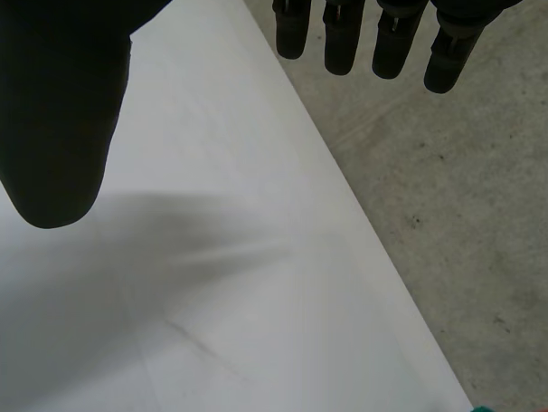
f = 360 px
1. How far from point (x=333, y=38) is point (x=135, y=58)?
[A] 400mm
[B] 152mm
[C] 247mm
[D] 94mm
[C] 247mm
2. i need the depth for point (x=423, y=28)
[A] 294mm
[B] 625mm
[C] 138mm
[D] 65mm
[B] 625mm
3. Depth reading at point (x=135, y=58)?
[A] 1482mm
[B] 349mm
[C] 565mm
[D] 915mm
[B] 349mm
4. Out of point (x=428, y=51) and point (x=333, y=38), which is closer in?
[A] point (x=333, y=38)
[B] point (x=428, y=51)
[A] point (x=333, y=38)
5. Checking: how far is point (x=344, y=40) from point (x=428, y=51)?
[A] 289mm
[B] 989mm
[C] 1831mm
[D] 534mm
[D] 534mm
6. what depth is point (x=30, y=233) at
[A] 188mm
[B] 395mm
[A] 188mm
